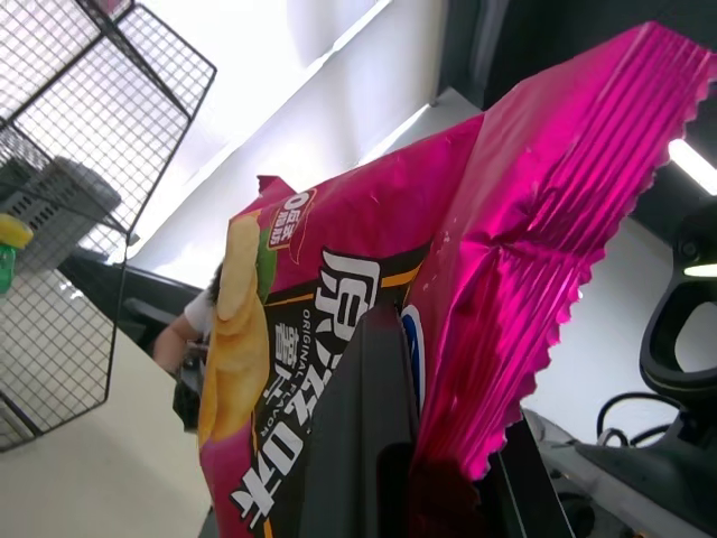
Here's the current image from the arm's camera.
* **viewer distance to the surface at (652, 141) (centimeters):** 6
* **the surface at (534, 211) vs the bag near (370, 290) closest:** surface at (534, 211)
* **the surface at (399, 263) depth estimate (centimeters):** 10
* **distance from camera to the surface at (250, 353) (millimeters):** 145
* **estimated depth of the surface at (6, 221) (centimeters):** 36
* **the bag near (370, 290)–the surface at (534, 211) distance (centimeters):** 5
